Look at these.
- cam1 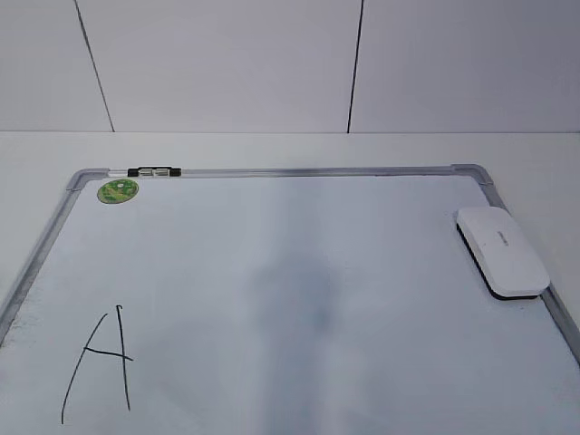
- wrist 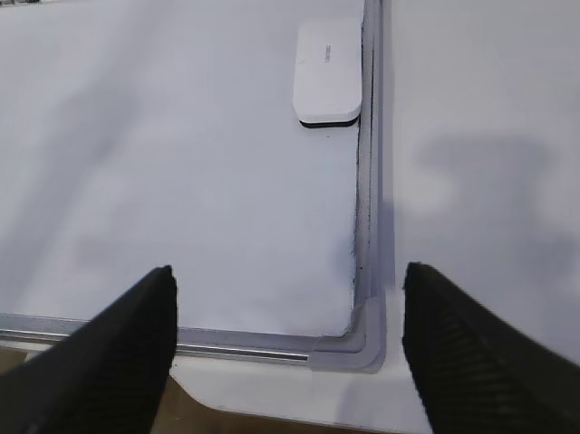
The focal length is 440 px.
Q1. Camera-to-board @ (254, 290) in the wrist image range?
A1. approximately 0.336m

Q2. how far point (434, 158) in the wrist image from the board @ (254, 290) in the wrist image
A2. approximately 0.190m

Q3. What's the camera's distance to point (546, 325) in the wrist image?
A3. approximately 0.300m

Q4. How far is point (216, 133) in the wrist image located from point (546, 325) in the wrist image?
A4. approximately 0.316m

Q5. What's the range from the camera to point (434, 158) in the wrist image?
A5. approximately 0.384m

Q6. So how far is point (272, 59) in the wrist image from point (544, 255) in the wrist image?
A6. approximately 0.319m

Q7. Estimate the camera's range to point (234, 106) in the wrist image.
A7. approximately 0.450m

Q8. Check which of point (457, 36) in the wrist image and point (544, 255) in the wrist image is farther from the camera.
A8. point (457, 36) in the wrist image

